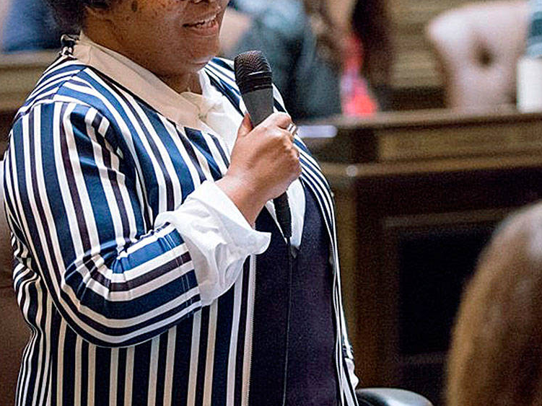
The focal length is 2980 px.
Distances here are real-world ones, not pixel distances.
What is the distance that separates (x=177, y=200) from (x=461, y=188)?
4002 millimetres

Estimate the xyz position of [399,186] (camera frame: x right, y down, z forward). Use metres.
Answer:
(0.30, -0.04, 6.95)

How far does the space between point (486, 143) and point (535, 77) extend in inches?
28.9

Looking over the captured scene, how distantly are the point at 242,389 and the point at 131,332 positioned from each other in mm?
250

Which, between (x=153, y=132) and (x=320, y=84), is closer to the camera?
(x=153, y=132)

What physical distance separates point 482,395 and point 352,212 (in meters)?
4.91

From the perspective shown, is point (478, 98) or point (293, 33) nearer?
point (293, 33)

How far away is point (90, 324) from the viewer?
3.03 metres

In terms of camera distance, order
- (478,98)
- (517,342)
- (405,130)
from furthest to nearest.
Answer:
(478,98) > (405,130) > (517,342)

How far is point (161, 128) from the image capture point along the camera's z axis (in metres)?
3.28

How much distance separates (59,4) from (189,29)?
0.18 meters

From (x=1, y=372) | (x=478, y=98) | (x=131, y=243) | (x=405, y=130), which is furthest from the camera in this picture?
(x=478, y=98)

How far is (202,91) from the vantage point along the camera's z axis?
11.6ft

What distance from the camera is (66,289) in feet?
9.98

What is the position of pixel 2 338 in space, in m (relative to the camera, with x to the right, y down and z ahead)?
(-0.38, 0.19, 4.16)

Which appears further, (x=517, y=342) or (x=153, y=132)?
(x=153, y=132)

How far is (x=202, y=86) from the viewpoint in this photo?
3554 mm

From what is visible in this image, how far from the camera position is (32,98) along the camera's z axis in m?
3.28

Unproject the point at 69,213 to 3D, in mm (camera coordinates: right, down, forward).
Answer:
(-208, 10, 3074)

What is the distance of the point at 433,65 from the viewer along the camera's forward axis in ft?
36.1

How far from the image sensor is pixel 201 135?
3.36 metres

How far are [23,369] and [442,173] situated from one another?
3737mm

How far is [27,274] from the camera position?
332 centimetres
